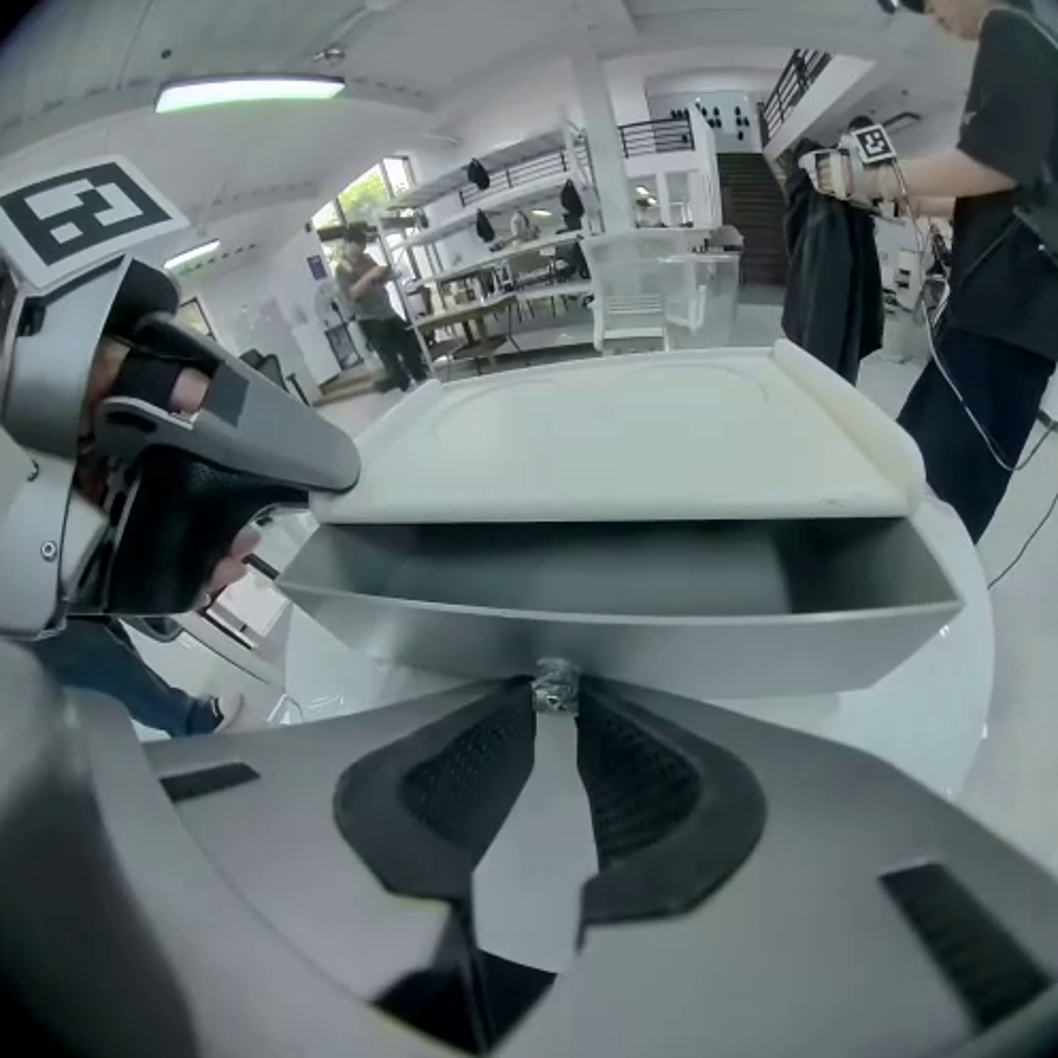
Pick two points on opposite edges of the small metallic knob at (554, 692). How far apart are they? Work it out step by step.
Actual span ~ 1.8 cm
Edge pixels: (554, 658), (554, 712)
Span in pixels = 712 - 658 = 54 px
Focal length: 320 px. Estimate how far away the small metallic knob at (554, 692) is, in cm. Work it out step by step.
Distance = focal length * actual span / span in pixels = 320 * 1.8 / 54 = 10.7 cm
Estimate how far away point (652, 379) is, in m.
0.157
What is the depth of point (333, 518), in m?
0.135
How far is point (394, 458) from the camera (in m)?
0.151
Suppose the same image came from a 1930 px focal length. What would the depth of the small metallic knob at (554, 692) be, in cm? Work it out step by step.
Distance = focal length * actual span / span in pixels = 1930 * 1.8 / 54 = 64.3 cm
